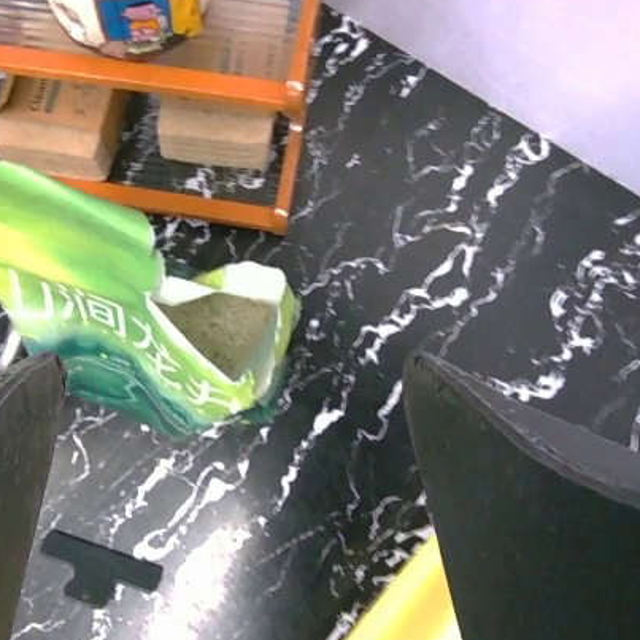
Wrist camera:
Query: My fingers vs the orange rack at [46, 65]: how far apart, left to right?
Result: left: 0.140m
Query: Please estimate how far the orange rack at [46, 65] lies ahead of the gripper tips along its pointing axis.
Result: 0.336m
